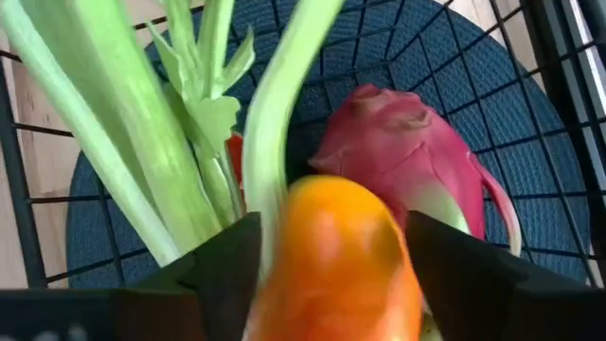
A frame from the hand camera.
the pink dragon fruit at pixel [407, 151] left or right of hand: right
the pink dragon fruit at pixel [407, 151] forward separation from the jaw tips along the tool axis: 39 mm
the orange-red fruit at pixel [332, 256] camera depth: 113 mm
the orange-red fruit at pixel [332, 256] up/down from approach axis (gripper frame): down 13 mm
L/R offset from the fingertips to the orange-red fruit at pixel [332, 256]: left 2 mm
